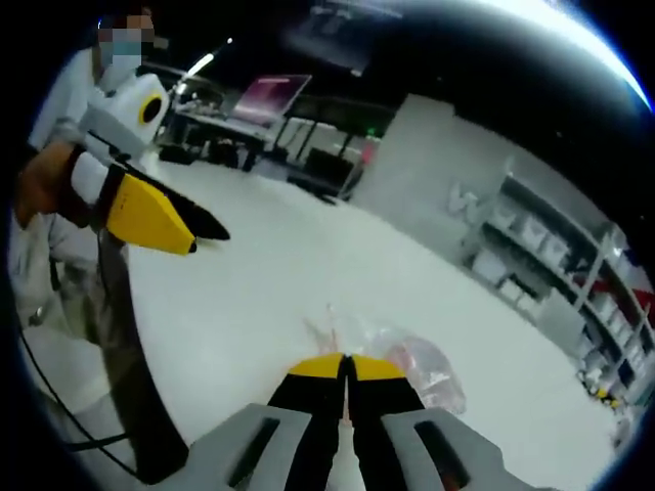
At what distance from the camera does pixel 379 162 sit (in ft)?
9.444

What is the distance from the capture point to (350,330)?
180 millimetres

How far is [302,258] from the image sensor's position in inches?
10.56

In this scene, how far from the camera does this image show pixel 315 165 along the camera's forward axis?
3154mm

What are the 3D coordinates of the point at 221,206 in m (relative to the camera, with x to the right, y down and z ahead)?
(-0.184, -0.075, 0.291)

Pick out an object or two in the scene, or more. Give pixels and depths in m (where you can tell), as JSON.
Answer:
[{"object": "shelving", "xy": [553, 266]}, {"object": "white table", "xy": [256, 277], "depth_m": 0.182}, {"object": "resealable bag", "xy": [394, 360]}]

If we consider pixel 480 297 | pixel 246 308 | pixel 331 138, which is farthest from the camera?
pixel 331 138

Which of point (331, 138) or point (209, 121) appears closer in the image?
point (209, 121)

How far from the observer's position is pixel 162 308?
0.317 feet

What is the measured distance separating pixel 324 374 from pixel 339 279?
18.3 cm

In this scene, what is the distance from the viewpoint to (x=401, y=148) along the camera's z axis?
271.8 cm

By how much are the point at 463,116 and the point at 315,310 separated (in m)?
3.372

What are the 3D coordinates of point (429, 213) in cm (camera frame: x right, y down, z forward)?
(115.4, -54.8, 266.0)

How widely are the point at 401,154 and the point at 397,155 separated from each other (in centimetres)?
6.1

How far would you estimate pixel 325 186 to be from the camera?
8.660ft

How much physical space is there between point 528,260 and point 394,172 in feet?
7.210

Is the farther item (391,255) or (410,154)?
(410,154)

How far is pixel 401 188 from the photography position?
9.140ft
